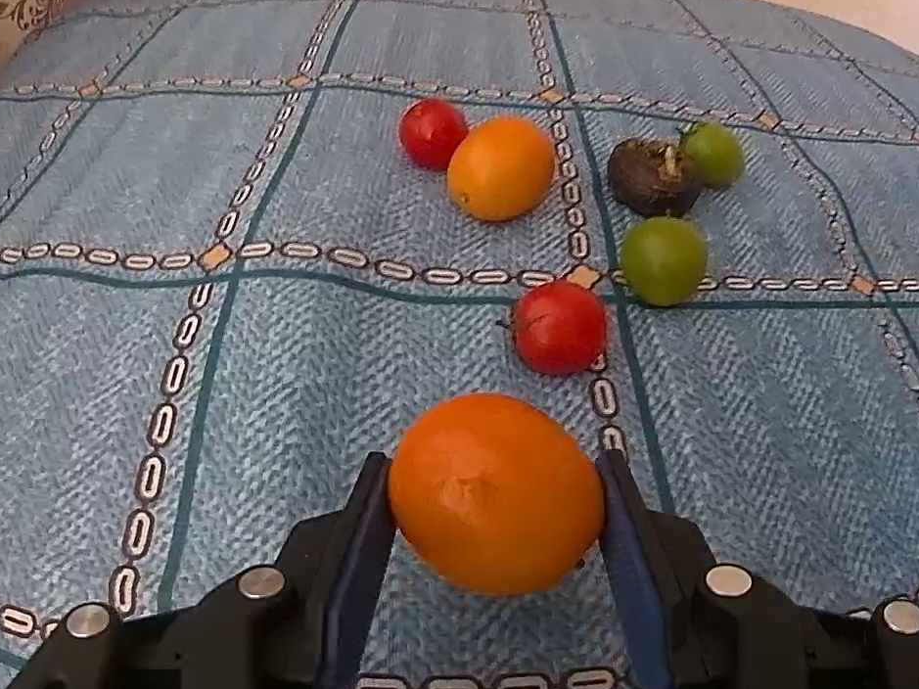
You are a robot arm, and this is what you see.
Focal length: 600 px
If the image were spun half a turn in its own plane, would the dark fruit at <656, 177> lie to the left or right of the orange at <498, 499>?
left
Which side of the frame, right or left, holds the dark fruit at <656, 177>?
right
